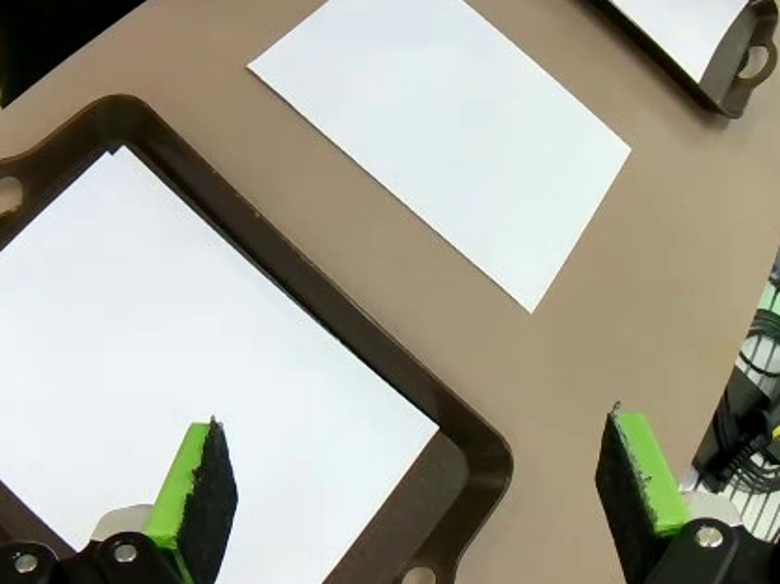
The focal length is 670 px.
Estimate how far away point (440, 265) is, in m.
0.503
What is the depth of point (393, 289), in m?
0.484
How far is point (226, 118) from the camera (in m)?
0.485
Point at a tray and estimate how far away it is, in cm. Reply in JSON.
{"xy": [447, 493], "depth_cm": 43.8}
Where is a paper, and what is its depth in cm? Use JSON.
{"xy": [406, 79], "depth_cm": 55.2}
